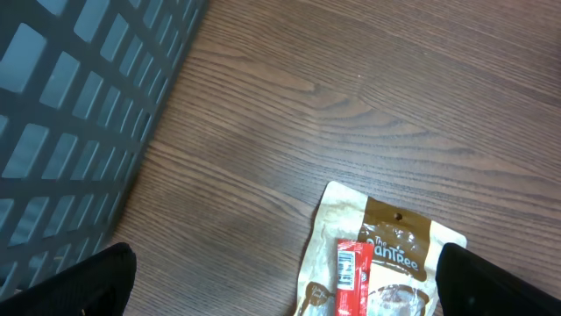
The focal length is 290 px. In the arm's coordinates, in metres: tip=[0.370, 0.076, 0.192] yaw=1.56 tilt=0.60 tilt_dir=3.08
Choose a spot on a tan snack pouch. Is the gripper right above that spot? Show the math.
Tan snack pouch: at (386, 250)
Spot straight below the gripper: (272, 219)
Offset right in the image: about 0.107 m
Offset up in the image: about -0.026 m
Image right, in the arm's axes = (cos(yaw), sin(yaw)) = (cos(1.56), sin(1.56)) = (0.011, 1.000)
Image up, in the arm's axes = (-sin(yaw), cos(yaw)) = (-1.000, 0.011)
Move = offset right * image right + offset up * image up = 0.107 * (0.011, 1.000) + (-0.026) * (-1.000, 0.011) = (0.027, 0.107) m
Target = tip + move = (0.370, 0.076) + (0.027, 0.107) = (0.397, 0.183) m
Length of the move = sqrt(0.027^2 + 0.107^2) = 0.110 m
Lined up (within 0.02 m)? 0.110 >= 0.02, so no
